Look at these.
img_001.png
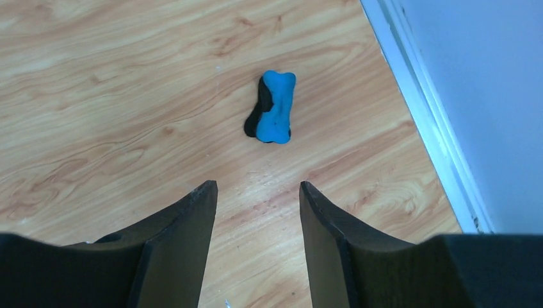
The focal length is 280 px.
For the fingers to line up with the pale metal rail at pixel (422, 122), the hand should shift 7.9 in to the right.
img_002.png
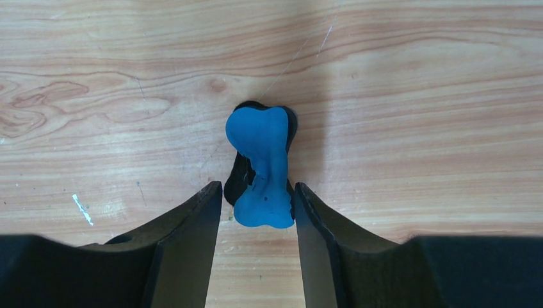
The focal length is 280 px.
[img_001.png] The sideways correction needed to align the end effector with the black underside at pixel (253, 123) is 0.4 in to the left.
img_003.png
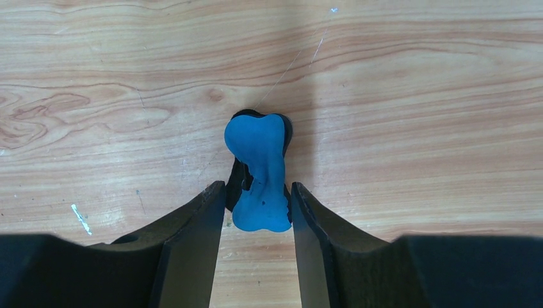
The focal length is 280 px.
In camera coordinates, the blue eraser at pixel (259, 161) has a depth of 5.9 in.
